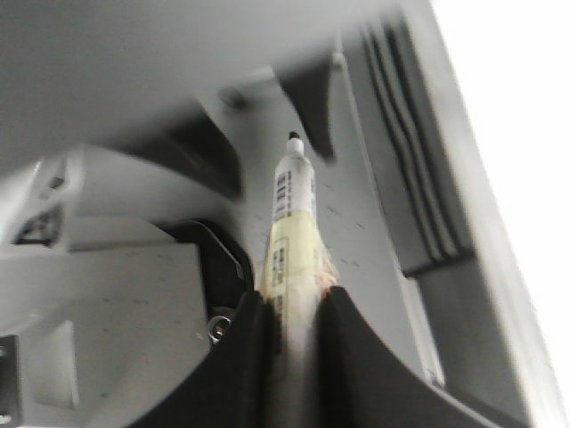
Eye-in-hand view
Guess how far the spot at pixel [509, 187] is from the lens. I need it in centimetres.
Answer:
25.0 cm
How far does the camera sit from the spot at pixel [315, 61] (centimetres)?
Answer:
12.4 cm
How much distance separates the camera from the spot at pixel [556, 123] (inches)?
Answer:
9.1 in
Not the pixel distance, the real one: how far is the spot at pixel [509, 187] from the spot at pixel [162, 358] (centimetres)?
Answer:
59.9 cm
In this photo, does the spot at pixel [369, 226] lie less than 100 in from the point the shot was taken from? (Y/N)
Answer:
Y
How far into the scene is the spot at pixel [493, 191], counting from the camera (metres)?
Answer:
0.257 m
